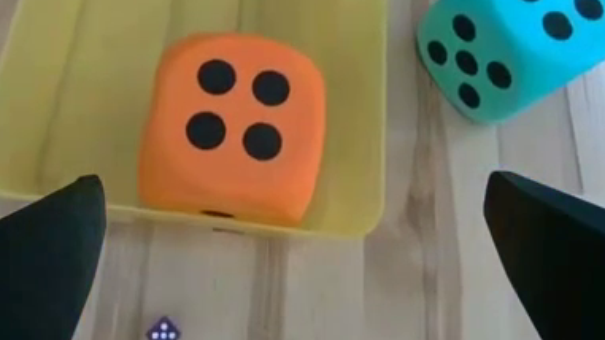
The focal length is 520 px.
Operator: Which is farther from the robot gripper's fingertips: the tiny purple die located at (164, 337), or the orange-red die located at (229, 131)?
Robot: The tiny purple die.
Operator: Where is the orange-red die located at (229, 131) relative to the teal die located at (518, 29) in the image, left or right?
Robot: Left.
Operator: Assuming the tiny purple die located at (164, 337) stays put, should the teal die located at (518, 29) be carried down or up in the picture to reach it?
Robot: Down.
